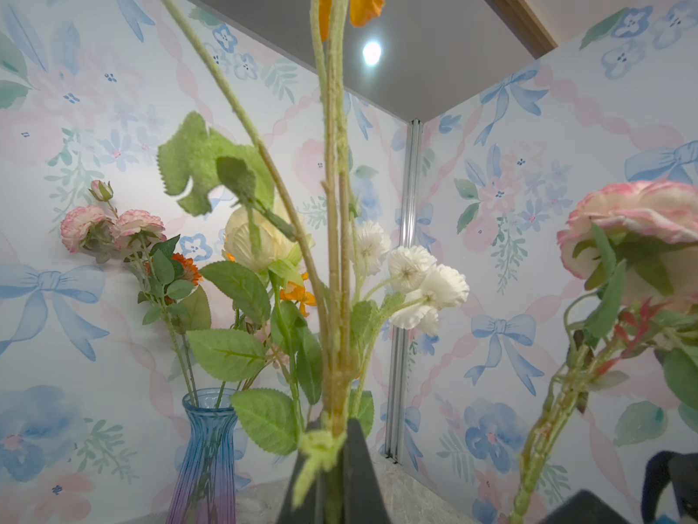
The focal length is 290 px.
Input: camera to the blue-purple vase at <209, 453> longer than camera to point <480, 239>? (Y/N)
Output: N
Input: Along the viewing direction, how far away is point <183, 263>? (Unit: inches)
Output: about 20.5 inches
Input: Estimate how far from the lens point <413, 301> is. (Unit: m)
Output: about 0.279 meters
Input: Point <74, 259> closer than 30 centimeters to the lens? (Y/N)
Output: N
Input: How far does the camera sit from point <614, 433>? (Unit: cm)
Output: about 51.7 centimeters
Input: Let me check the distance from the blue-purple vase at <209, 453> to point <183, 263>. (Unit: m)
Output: about 0.301 meters
